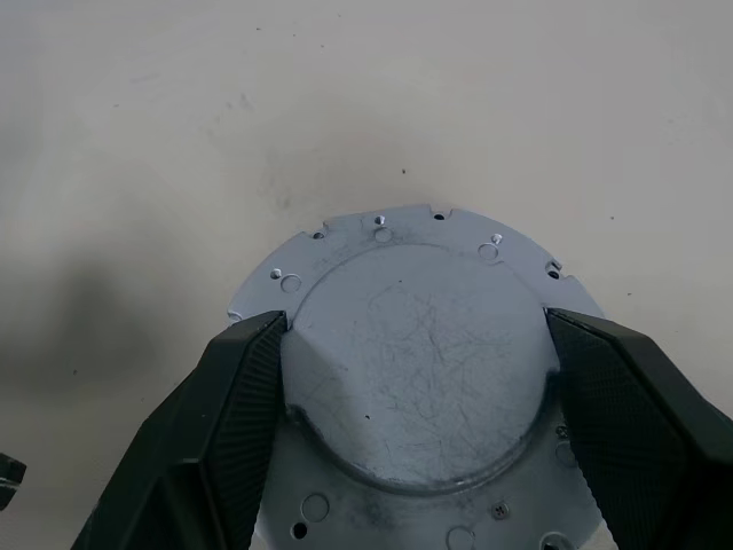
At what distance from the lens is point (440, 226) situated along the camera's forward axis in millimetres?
112

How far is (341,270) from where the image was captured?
0.330 feet

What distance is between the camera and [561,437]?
0.280ft

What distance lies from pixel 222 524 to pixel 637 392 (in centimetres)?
6.2

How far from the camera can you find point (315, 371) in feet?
0.293

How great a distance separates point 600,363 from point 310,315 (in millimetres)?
55

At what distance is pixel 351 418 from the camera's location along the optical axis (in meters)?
0.084

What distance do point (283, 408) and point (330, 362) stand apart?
0.042 ft

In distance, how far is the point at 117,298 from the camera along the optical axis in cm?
15.6

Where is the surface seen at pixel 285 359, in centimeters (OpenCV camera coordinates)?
(-1.5, 1.7, 9.1)

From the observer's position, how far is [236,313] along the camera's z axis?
102 millimetres

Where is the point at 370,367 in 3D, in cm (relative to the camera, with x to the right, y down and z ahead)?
(0.2, 1.8, 8.9)

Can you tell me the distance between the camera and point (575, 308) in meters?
0.100

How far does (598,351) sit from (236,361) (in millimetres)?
60

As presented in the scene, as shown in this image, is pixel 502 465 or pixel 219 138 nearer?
pixel 502 465

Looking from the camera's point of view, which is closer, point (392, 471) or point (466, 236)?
point (392, 471)

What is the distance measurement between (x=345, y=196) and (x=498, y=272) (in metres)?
0.091

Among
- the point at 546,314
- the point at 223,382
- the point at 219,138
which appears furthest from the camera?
the point at 219,138

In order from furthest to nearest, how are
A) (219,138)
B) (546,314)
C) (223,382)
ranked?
1. (219,138)
2. (546,314)
3. (223,382)

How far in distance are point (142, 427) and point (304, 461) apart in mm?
32

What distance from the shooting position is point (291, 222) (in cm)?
17.2

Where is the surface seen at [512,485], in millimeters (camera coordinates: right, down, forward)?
(27, 38, 81)

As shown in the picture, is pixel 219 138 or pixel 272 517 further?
pixel 219 138
